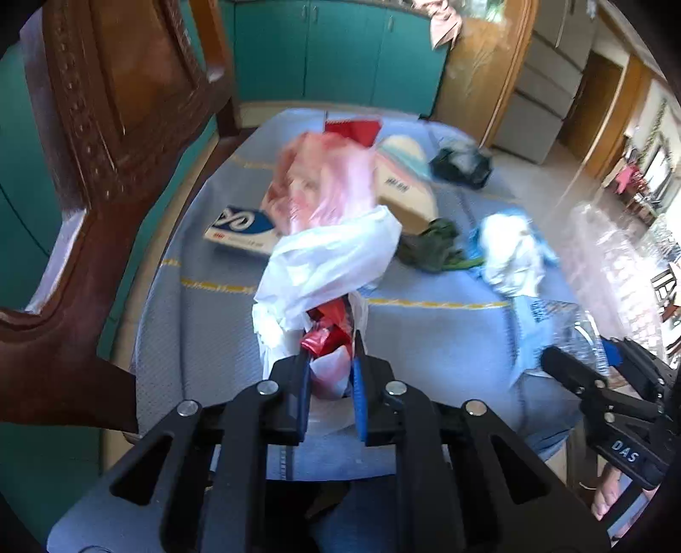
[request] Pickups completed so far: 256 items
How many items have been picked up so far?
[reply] So far, 256 items have been picked up.
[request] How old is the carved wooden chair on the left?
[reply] I can't tell the chair's age from a photo.
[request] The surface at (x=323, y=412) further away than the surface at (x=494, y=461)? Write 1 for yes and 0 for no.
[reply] 1
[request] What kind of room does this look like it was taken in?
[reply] A home interior with teal cabinets
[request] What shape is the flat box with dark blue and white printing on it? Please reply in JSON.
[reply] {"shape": "rectangular"}
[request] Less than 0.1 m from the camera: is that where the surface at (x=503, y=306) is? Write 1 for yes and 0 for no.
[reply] 0
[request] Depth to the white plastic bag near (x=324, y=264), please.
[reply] about 0.097 m
